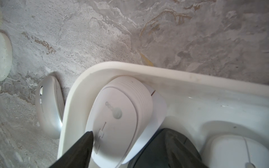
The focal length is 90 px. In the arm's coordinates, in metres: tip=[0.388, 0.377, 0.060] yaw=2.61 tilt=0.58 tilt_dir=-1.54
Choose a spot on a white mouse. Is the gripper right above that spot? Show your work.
White mouse: at (119, 116)
Where the gripper would land: (129, 136)
Gap right in the image ≈ -0.006 m
Gap up in the image ≈ 0.022 m
Image right, in the arm's axes = (cos(yaw), sin(yaw)) = (cos(2.61), sin(2.61)) = (-0.862, 0.507)
Image up, in the arm's axes = (-sin(yaw), cos(yaw)) = (-0.507, -0.862)
Move = gap right × image right + gap up × image up = -0.006 × (-0.862, 0.507) + 0.022 × (-0.507, -0.862) = (-0.006, -0.022) m
New position = tip + move = (0.388, 0.377) + (-0.006, -0.022) = (0.382, 0.355) m
Distance to move = √((-0.006)² + (-0.022)²) = 0.023 m
Lined up (within 0.02 m)? 0.023 ≥ 0.02, so no
